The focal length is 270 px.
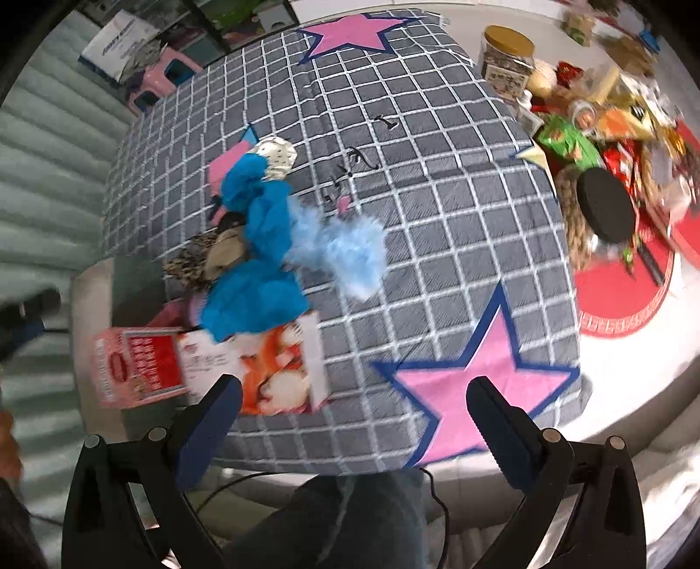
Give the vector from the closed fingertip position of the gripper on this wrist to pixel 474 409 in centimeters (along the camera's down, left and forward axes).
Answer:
(0.7, -4.7, -3.7)

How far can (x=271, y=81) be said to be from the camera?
31.7 centimetres

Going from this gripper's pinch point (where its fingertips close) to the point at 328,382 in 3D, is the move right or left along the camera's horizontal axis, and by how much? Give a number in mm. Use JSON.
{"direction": "left", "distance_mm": 27}

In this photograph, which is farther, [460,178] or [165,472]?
[460,178]

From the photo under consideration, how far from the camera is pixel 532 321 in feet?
0.78

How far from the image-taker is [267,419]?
277 mm

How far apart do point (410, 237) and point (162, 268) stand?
0.34 m

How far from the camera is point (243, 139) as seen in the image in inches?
12.43

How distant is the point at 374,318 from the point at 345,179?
159 mm

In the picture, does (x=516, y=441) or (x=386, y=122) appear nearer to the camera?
(x=516, y=441)

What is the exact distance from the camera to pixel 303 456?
26.6 cm

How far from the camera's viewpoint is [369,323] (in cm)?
27.2

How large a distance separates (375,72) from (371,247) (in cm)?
27.3

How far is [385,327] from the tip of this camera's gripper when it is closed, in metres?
0.14

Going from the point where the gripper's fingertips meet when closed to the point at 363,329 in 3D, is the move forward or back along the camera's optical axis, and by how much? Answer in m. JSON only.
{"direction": "forward", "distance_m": 0.144}

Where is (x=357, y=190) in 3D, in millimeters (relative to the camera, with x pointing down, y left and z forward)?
(-120, -5, 280)

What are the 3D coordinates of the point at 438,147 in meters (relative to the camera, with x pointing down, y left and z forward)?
(-0.175, -0.098, 0.266)

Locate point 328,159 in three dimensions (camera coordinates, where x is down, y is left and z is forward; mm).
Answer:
(-166, 30, 290)

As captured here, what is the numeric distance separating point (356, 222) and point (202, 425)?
9.62 inches

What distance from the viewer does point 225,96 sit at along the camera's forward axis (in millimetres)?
333

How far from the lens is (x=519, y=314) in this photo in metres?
0.24

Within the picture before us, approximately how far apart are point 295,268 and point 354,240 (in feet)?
0.24

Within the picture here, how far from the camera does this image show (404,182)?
271 mm

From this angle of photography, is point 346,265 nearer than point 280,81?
Yes

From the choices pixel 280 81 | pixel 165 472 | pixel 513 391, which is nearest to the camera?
pixel 165 472

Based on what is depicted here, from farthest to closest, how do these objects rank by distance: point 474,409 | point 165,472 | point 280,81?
point 280,81 → point 474,409 → point 165,472

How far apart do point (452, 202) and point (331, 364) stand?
0.21 meters
